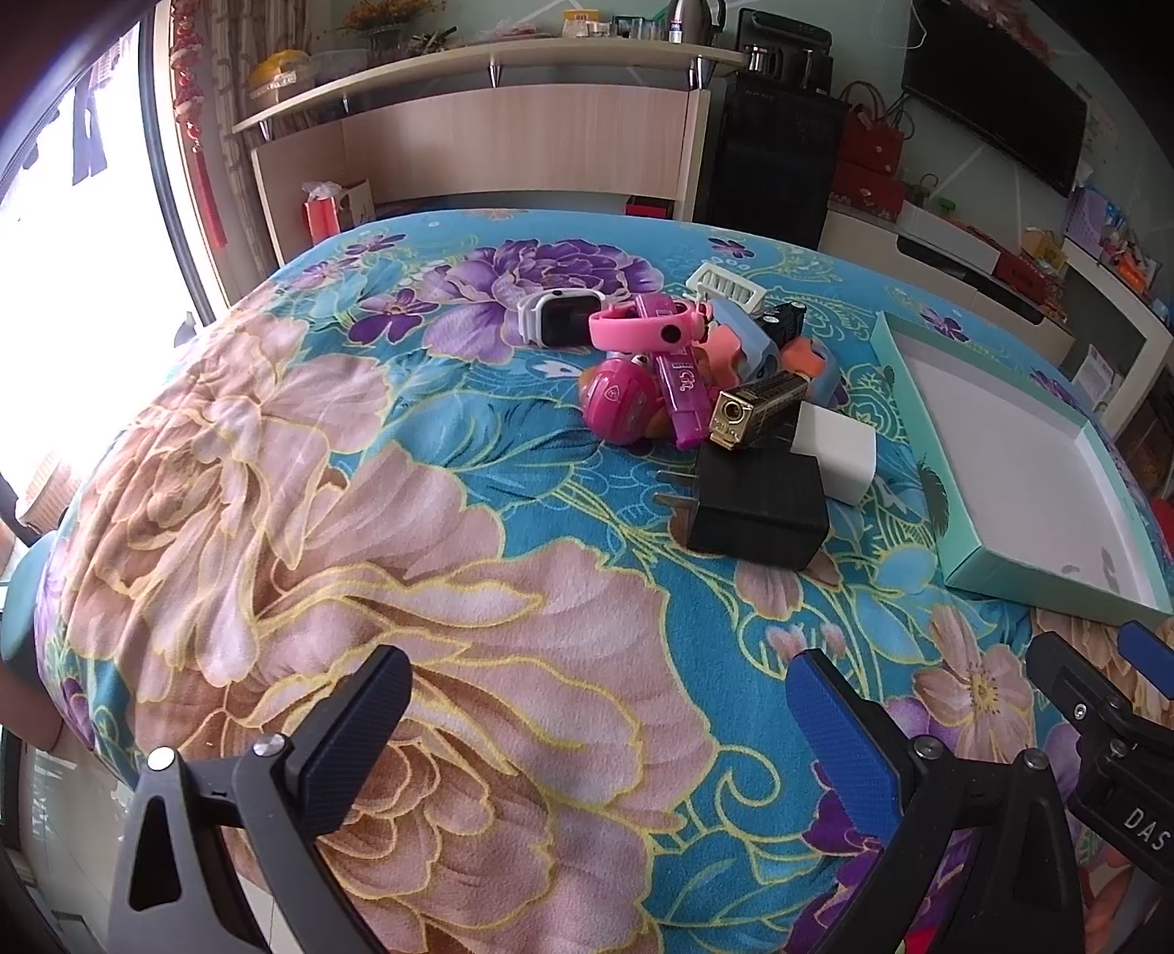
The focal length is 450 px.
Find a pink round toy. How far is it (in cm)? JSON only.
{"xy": [621, 398], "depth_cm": 17.9}
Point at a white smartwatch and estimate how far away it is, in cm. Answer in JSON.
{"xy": [552, 319], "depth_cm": 24.1}
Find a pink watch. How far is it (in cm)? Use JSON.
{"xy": [654, 323], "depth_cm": 17.8}
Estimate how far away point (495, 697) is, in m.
0.136
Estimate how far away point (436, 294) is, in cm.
29.3
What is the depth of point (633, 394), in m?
0.179
